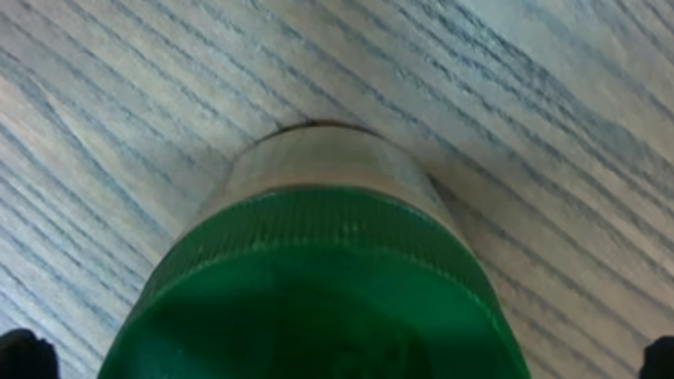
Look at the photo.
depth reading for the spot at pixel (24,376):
9.0 cm
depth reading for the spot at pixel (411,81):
15.8 cm
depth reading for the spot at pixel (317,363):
8.4 cm
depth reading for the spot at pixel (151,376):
8.4 cm
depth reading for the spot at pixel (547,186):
16.5 cm
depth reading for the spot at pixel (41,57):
15.6 cm
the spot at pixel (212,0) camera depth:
15.2 cm
